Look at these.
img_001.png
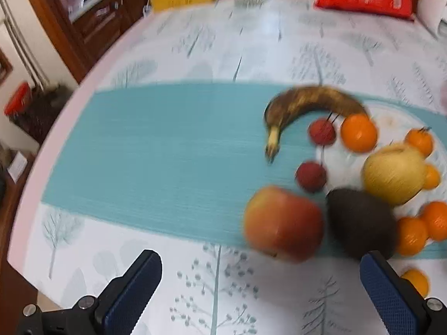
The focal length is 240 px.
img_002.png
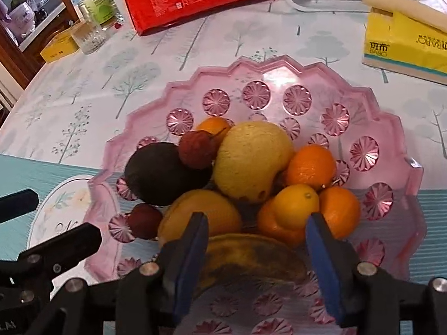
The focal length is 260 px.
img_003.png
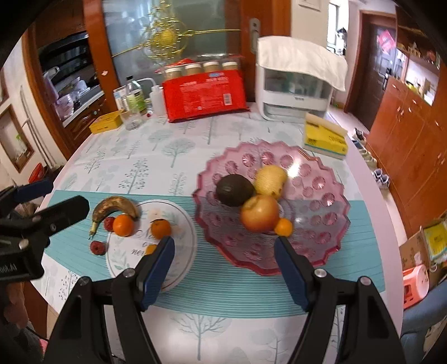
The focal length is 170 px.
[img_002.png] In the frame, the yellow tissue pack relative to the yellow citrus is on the right.
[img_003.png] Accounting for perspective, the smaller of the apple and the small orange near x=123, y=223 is the small orange.
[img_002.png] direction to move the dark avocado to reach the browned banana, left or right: right
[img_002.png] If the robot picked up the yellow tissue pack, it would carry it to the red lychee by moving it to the left in the frame.
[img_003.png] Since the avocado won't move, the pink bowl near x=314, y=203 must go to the left in the image to meet it.
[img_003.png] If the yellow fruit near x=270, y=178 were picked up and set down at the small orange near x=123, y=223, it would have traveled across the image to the left.
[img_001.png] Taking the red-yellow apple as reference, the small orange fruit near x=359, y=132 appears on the right side in the photo.
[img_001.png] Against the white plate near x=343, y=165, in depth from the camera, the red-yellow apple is closer.
